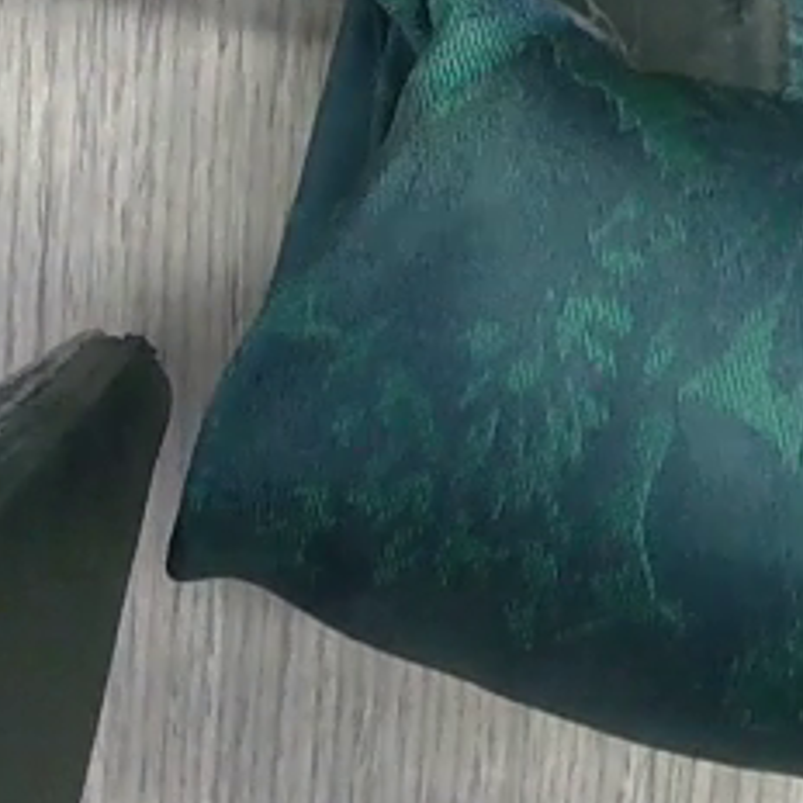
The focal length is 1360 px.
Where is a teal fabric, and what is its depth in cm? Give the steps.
Pixel: (600, 403)
Edge pixels: (546, 708), (709, 89)
Apparent span = sqrt((709 - 546)^2 + (708 - 89)^2) = 640 px
Real span: about 5.4 cm
Distance from the camera = focal length * real span / apparent span = 1360 * 5.4 / 640 = 11.5 cm
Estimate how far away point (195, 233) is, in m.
0.154
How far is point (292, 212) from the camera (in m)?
0.145
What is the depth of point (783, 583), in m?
0.102
